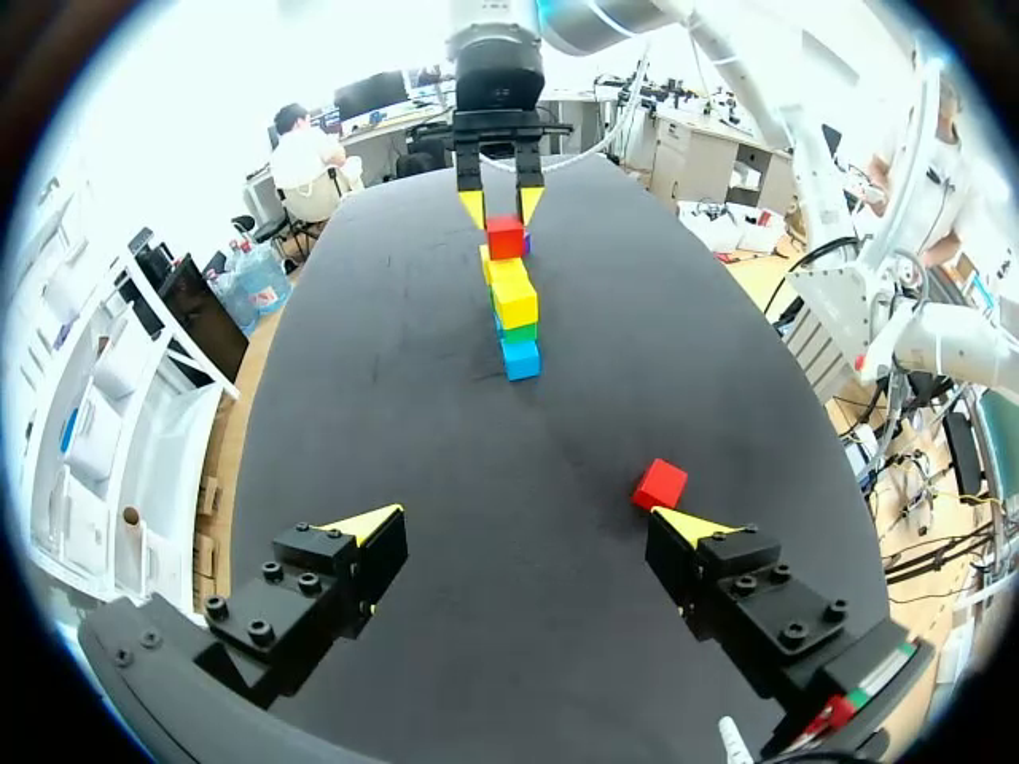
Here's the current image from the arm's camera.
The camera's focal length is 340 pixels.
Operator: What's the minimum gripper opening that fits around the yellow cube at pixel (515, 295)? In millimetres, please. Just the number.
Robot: 33
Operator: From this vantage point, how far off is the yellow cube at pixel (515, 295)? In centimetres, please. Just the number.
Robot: 26.0
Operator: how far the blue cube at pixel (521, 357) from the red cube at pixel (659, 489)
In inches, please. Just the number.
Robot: 6.4
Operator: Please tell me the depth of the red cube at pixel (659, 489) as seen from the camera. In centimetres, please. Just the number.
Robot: 22.7
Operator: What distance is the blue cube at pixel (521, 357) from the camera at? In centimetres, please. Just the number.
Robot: 30.1
